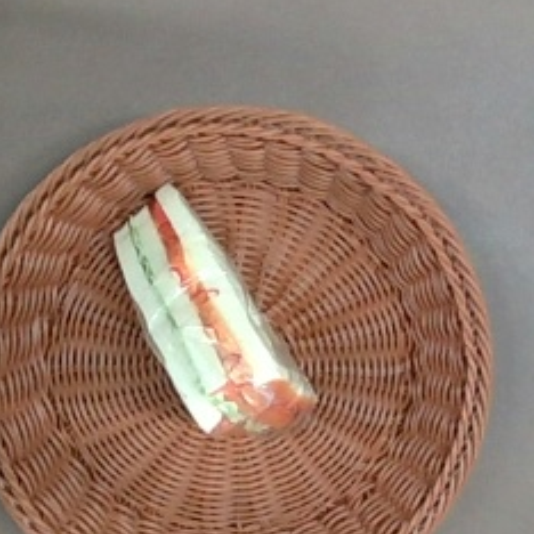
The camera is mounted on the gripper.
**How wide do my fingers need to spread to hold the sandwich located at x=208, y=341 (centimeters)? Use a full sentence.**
From the image, the width of the sandwich located at x=208, y=341 is estimated at 5.6 centimeters.

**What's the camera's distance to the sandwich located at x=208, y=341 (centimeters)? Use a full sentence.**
From the viewpoint of this photo, the sandwich located at x=208, y=341 is 45.7 centimeters away.

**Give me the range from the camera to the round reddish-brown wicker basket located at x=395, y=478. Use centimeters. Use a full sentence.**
The estimated depth of the round reddish-brown wicker basket located at x=395, y=478 from the camera is 52.8 centimeters.

